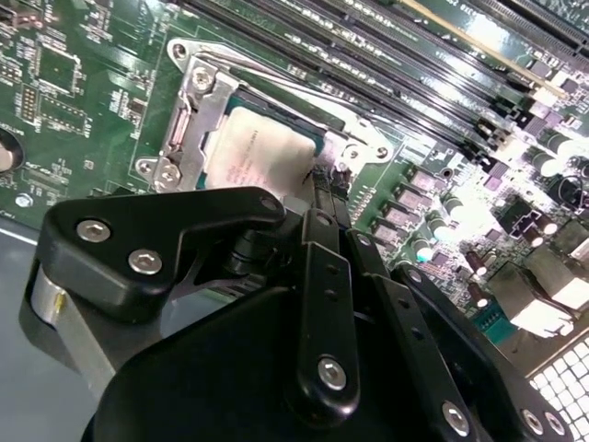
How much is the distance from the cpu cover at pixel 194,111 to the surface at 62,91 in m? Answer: Roughly 0.059 meters in a straight line.
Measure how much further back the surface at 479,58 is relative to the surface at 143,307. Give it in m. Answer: The surface at 479,58 is farther by 0.070 meters.
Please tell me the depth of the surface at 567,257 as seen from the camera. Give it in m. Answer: I'd say 0.169 meters.
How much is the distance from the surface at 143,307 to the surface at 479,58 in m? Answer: Approximately 0.145 meters.
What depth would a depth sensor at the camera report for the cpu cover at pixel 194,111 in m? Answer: The camera is 0.153 meters from the cpu cover at pixel 194,111.
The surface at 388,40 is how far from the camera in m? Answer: It's about 0.138 meters away.
